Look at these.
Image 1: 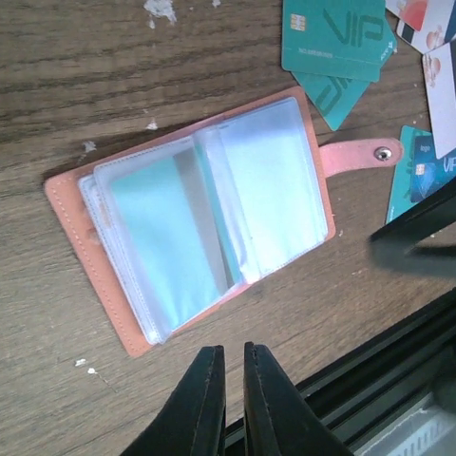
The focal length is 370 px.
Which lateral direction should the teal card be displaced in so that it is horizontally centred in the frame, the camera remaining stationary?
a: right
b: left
b
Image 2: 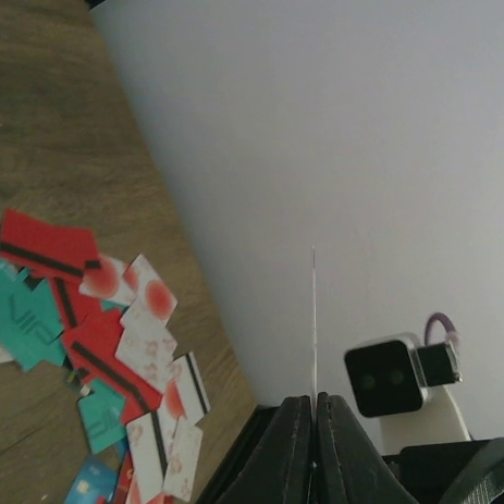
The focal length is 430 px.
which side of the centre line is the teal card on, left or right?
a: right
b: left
b
